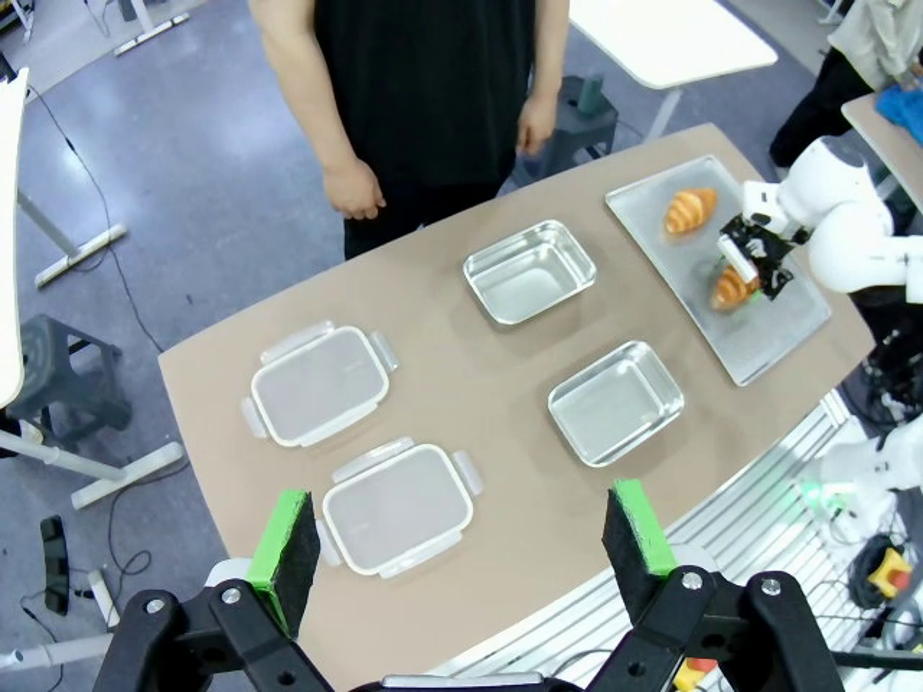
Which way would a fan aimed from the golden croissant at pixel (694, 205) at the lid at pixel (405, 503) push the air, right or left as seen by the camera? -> Left.
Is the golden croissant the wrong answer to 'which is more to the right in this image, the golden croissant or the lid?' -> No.
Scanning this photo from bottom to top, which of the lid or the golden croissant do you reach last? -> The golden croissant.
